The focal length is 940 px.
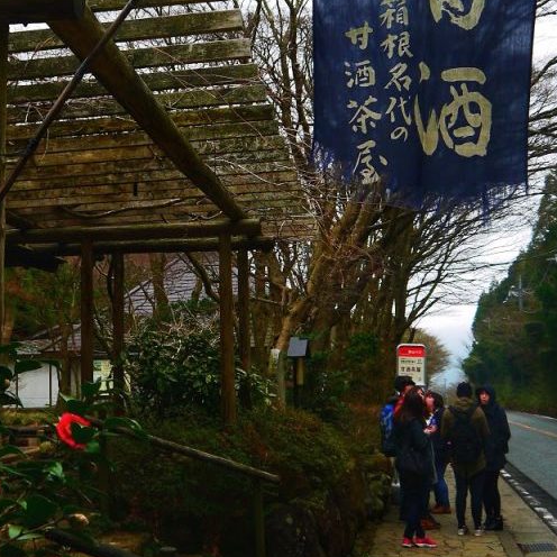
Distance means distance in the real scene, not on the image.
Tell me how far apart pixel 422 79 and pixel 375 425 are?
15.2 meters

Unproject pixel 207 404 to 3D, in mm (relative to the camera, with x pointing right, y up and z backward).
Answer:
(-766, -1349, -10146)

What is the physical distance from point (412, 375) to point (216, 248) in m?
12.0

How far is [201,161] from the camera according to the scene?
640 centimetres

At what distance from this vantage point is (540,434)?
115ft

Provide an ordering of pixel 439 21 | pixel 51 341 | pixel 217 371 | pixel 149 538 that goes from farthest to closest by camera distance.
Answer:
pixel 51 341 → pixel 217 371 → pixel 149 538 → pixel 439 21

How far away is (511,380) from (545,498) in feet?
214

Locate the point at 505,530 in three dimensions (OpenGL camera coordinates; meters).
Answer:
(2.85, -3.16, -12.22)

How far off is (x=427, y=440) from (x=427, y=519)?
1.79 meters

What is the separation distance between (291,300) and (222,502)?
37.4 ft

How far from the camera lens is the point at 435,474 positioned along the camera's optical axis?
525 inches

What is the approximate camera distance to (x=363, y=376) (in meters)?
23.3

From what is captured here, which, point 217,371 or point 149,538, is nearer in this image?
point 149,538

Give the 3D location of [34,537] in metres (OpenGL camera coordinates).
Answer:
(-0.71, -0.76, -2.76)

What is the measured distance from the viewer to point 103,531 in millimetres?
7359

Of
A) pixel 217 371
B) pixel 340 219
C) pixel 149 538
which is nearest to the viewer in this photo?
pixel 149 538

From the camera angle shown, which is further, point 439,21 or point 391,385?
point 391,385

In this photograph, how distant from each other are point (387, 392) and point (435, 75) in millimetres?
22871

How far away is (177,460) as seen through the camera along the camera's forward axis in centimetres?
789

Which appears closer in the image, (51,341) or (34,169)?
(34,169)

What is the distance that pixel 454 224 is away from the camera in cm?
1780

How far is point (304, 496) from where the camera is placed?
8494 millimetres

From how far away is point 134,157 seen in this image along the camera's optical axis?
748 cm
